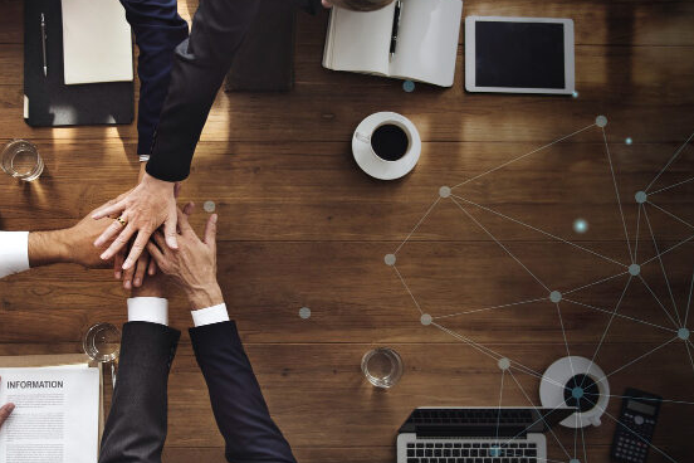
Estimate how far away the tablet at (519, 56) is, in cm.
148.6
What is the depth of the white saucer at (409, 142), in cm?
143.8
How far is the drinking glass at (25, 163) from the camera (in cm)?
145.3
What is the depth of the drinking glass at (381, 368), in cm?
145.5
